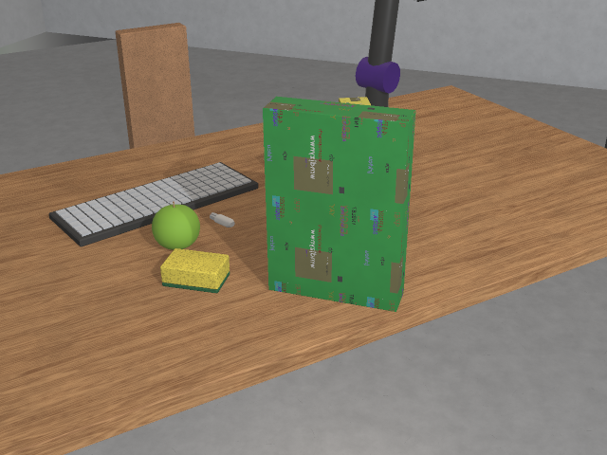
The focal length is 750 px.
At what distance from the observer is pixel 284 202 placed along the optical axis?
1.032m

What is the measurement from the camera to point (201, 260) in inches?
44.06

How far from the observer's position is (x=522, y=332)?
2.296m

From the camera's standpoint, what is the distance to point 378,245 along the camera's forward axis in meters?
1.015

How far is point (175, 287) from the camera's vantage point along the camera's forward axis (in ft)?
3.658

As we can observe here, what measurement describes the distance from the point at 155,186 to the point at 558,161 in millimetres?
810

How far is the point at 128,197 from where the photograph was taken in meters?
1.352

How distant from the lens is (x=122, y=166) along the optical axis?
1520mm

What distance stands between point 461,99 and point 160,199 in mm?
887

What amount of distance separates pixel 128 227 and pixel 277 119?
1.366 feet

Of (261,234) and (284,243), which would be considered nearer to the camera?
(284,243)

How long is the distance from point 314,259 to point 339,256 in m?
0.038

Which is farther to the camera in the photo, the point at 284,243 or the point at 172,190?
the point at 172,190

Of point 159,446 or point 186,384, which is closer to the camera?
point 186,384

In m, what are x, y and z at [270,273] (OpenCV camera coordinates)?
(-0.048, 0.067, 1.094)

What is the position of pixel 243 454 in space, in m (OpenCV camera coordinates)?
(-0.150, 0.564, 1.856)

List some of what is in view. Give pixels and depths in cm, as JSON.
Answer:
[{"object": "sponge", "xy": [195, 270], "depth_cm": 109.3}, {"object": "keyboard", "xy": [148, 201], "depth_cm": 133.8}, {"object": "plug", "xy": [222, 220], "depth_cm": 128.3}, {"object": "box", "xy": [338, 199], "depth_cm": 100.3}]

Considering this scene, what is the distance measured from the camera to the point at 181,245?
1.192 metres
